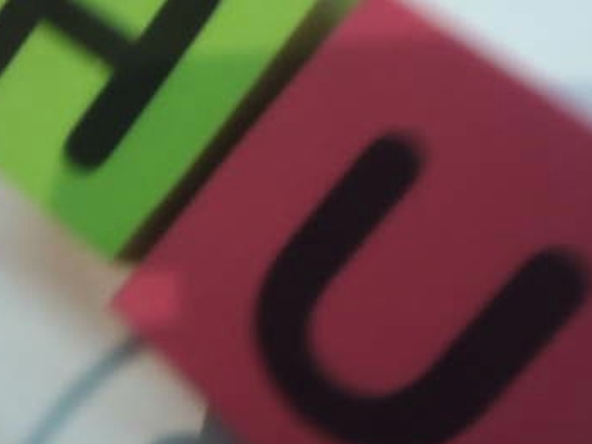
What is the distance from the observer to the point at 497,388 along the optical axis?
77 millimetres

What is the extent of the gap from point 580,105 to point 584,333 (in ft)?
0.212

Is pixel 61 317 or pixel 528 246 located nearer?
pixel 528 246

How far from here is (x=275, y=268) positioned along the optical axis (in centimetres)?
8.2

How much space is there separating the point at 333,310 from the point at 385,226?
0.010m

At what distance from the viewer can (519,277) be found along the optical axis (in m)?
0.078

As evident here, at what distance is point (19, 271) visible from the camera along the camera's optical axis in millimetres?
148

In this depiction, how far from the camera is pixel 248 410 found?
3.19 inches

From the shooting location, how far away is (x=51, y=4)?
3.84 inches

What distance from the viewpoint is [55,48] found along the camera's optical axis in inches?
3.79

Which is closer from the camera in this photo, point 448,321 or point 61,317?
point 448,321

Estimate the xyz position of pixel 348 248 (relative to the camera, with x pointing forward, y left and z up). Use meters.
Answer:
(0.081, -0.005, -0.003)

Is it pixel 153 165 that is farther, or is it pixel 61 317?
pixel 61 317

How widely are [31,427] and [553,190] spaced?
107mm

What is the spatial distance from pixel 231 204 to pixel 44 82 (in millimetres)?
32

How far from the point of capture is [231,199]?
8.5 centimetres

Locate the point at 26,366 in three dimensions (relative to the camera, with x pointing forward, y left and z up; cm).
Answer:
(14.5, 5.2, -2.8)

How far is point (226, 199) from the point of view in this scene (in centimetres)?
8.5

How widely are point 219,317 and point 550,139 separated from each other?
0.126 ft

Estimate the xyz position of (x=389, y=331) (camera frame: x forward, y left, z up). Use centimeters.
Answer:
(7.9, -0.9, -1.1)
